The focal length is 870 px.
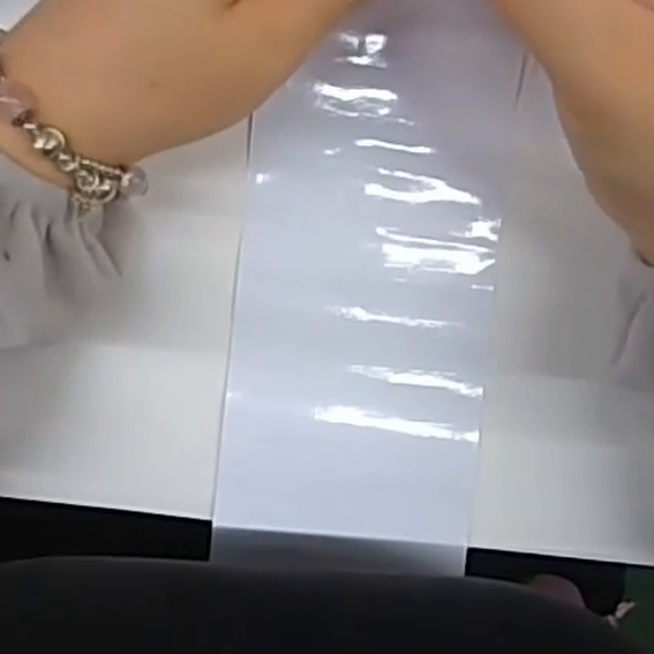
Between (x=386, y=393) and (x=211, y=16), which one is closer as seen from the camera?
(x=211, y=16)

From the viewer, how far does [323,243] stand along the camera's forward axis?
289mm

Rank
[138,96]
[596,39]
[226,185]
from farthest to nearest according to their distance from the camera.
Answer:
[226,185] → [138,96] → [596,39]

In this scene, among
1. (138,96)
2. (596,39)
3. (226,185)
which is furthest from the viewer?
(226,185)

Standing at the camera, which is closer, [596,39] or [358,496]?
[596,39]

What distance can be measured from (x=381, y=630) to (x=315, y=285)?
0.12 m

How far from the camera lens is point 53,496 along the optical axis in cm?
28.9

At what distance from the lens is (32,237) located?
0.22 m

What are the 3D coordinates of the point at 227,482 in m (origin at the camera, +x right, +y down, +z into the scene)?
(-0.033, 0.051, 0.291)

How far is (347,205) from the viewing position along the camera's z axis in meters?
0.29

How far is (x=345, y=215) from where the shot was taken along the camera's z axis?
28.8 cm

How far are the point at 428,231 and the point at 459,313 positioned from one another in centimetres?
3.0

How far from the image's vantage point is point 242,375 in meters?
0.29

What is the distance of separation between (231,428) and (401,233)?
0.09m

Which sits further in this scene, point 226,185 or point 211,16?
point 226,185

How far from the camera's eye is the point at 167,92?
21.6 cm

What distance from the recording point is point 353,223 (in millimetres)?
289

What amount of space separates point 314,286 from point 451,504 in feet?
0.29

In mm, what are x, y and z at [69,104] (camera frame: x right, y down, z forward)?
(-64, -56, 216)

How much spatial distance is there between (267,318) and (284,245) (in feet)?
0.08

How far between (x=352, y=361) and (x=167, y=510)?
3.09 inches

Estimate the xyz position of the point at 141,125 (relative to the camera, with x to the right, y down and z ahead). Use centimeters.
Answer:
(-4.8, -5.2, 22.2)

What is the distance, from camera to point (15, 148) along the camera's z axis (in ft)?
0.71
